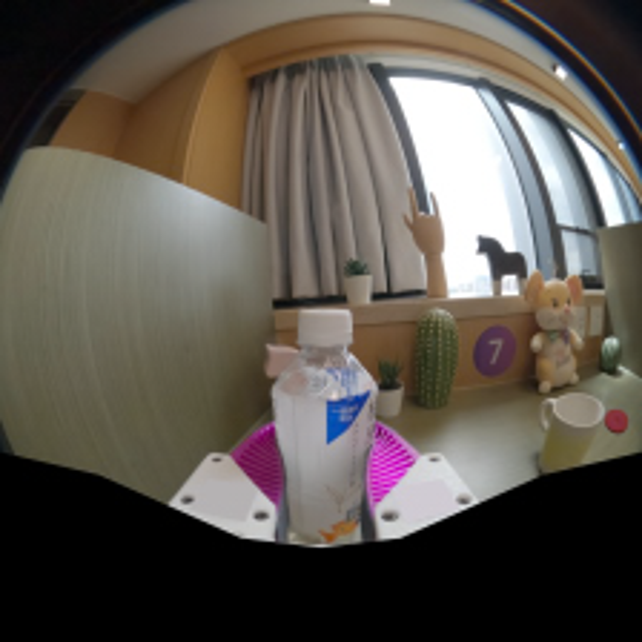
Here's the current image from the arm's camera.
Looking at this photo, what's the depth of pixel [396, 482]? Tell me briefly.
Looks like 3.1 inches.
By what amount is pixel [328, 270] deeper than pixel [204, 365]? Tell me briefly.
Roughly 17.9 inches.
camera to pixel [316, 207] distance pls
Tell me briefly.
Maybe 30.6 inches.
